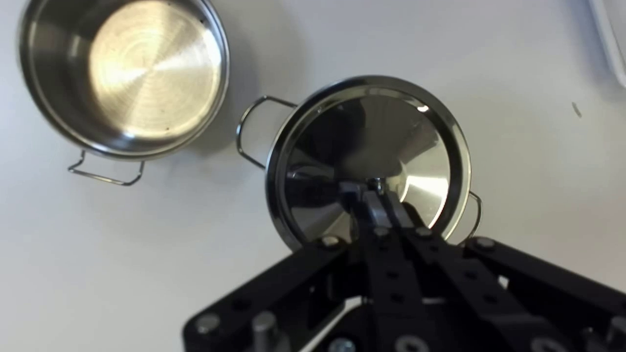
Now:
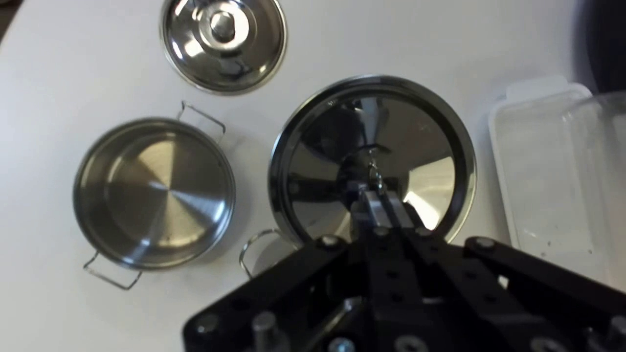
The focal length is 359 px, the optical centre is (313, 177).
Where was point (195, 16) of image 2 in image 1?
out of view
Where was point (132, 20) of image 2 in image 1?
out of view
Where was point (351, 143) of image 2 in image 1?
moved
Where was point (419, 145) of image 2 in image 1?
moved
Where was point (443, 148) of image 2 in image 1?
moved
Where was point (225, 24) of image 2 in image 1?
out of view
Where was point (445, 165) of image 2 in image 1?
moved
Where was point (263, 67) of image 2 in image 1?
out of view
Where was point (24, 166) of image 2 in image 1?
out of view
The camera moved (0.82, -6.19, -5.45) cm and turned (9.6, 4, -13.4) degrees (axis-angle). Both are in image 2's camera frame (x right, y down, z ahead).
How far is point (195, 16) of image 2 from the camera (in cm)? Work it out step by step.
Same point in image 1: out of view, so can't triangulate
Estimated depth: about 27.0 cm
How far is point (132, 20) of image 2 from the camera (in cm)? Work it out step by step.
Same point in image 1: out of view, so can't triangulate
Estimated depth: about 26.4 cm
